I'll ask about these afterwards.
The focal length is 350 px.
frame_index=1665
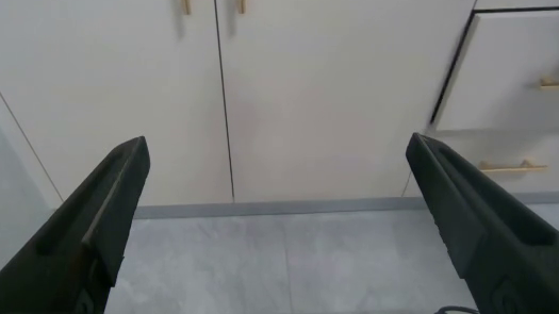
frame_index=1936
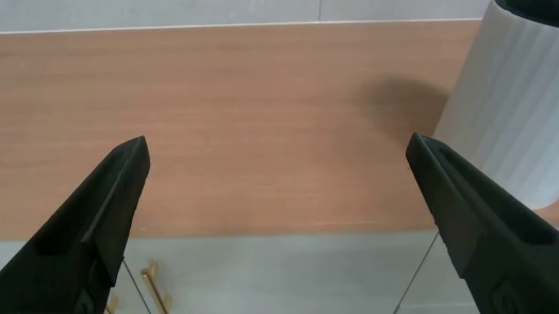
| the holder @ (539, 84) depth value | 12 in |
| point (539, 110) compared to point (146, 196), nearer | point (539, 110) |
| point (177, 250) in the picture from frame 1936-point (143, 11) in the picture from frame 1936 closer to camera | point (177, 250) in the picture from frame 1936 |
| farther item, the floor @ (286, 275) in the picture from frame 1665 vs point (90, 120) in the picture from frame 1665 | the floor @ (286, 275) in the picture from frame 1665 |
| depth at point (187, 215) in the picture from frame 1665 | 35 in |
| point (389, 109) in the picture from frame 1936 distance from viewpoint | 21 in |
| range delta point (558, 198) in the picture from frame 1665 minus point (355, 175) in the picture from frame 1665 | 8 in |
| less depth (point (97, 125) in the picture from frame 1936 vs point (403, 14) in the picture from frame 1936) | point (97, 125) in the picture from frame 1936 |
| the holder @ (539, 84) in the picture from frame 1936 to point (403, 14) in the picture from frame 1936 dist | 22 in |
